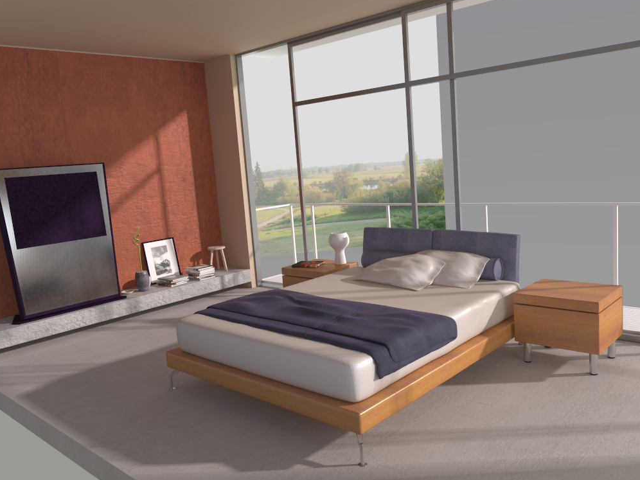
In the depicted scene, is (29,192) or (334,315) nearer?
(334,315)

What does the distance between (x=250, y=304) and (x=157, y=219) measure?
11.4 feet

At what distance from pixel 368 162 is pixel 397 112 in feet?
8.18

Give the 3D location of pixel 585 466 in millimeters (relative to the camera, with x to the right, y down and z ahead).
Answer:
(1402, 1193, 3006)

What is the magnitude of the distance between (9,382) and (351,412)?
3.38 meters

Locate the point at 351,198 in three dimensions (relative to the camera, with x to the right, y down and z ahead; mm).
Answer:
(1406, -1817, 25145)

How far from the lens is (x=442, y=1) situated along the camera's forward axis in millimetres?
5434

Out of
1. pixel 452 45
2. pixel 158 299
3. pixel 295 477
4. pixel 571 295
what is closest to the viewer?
pixel 295 477

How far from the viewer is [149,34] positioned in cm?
608

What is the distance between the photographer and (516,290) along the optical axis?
15.4 feet

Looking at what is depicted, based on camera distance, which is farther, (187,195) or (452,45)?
(187,195)

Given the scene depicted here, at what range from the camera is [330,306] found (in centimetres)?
425

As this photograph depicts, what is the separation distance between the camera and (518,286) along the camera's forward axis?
15.5 feet

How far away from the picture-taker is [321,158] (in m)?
24.7

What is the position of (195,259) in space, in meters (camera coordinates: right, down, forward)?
(-1.73, 0.27, 7.93)

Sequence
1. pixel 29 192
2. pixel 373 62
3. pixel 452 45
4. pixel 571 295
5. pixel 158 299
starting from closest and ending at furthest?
1. pixel 571 295
2. pixel 452 45
3. pixel 29 192
4. pixel 158 299
5. pixel 373 62

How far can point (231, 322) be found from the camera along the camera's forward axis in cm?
419

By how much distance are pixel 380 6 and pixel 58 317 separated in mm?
4621

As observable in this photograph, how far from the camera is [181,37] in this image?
20.8 feet

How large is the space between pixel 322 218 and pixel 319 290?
20.1 meters

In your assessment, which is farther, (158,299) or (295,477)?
(158,299)

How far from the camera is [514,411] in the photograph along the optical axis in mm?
3684

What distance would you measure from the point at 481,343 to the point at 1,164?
521 cm
